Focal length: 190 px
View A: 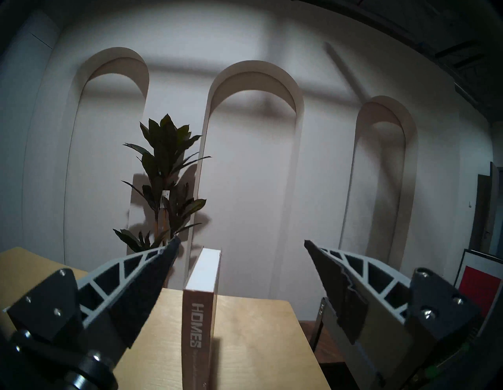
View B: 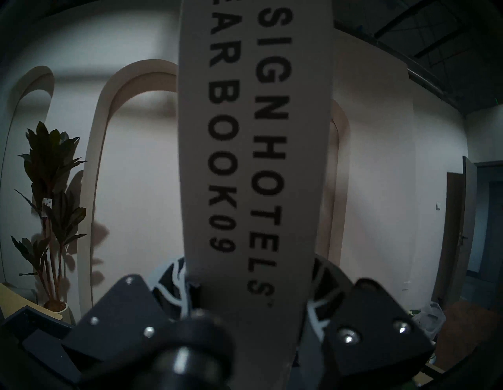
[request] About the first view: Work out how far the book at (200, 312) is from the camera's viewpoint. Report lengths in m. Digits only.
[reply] 0.23
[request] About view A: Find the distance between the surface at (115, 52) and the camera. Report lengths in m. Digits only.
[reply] 1.41
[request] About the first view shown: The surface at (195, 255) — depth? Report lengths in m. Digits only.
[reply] 1.71
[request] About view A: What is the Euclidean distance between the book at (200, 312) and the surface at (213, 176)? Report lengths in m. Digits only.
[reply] 1.51
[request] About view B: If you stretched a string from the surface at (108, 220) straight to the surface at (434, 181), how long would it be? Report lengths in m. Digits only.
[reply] 3.57
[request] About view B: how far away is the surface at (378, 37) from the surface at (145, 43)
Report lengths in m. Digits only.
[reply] 2.08
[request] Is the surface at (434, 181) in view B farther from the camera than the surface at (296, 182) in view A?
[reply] Yes.
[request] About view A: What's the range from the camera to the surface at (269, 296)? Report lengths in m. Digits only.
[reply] 1.76
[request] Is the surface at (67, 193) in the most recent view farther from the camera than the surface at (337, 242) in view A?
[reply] No.
